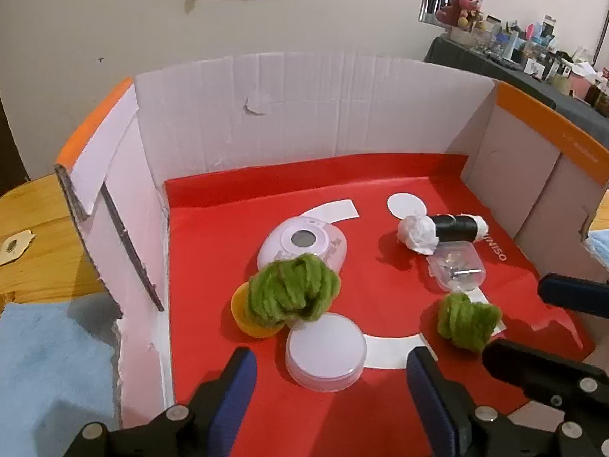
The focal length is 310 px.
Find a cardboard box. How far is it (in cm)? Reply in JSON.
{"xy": [264, 110], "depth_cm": 17.7}
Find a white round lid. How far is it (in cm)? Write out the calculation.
Pixel: (326, 353)
Opposite edges: (286, 352), (365, 352)
Apparent span = 365 - 286 = 79 px
Physical span ~ 3.7 cm
Depth = focal length * physical span / apparent span = 310 * 3.7 / 79 = 14.5 cm
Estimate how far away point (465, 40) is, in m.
0.886
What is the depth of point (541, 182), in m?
0.190
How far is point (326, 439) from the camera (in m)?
0.124
